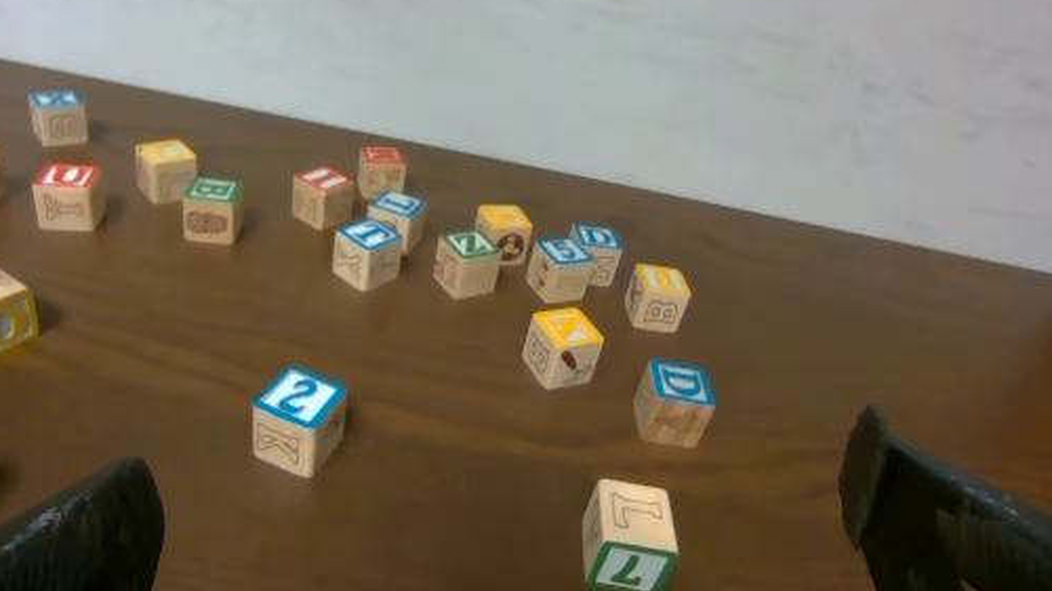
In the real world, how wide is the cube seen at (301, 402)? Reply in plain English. I'd say 4.0 cm.
